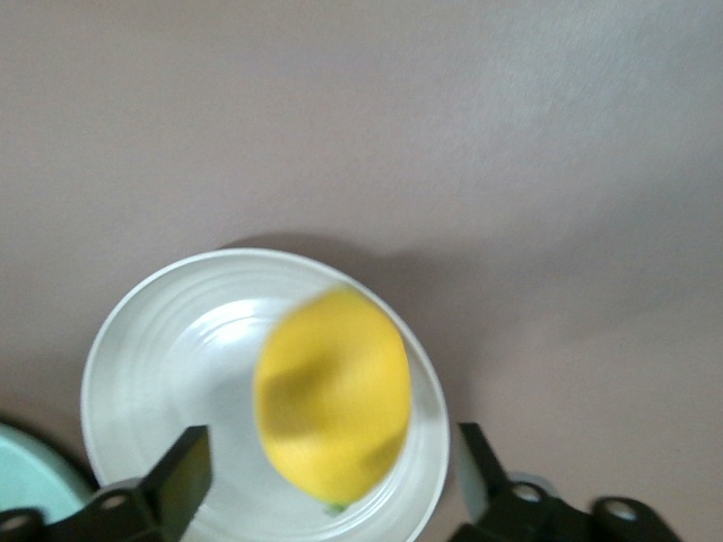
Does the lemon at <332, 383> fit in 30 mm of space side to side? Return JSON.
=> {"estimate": false}
